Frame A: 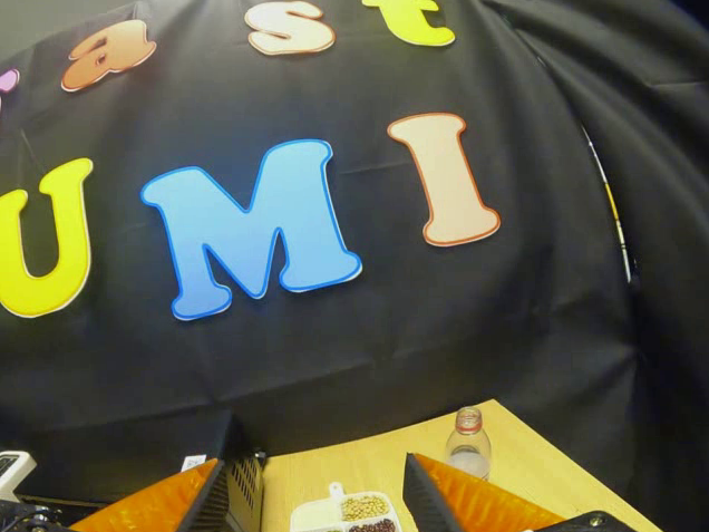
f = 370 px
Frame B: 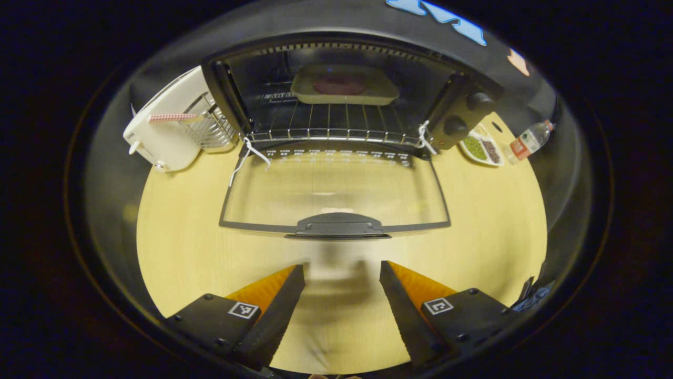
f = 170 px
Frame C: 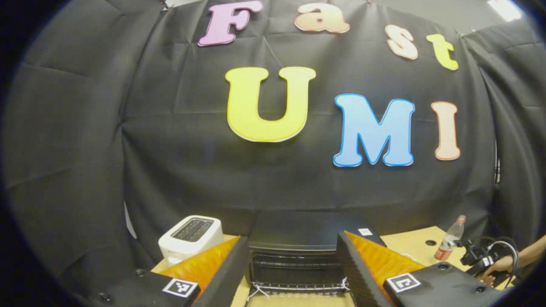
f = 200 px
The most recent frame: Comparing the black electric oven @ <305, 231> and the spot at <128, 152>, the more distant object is the spot at <128, 152>.
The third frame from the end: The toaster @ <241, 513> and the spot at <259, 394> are 270 millimeters apart.
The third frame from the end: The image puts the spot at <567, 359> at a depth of 655 millimeters.
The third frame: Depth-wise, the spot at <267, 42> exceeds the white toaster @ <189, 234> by 230 millimeters.
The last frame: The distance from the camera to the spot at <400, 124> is 662 millimeters.
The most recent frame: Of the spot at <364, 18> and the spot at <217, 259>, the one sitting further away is the spot at <364, 18>.
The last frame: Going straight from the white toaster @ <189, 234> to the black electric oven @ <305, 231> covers 329 millimeters.
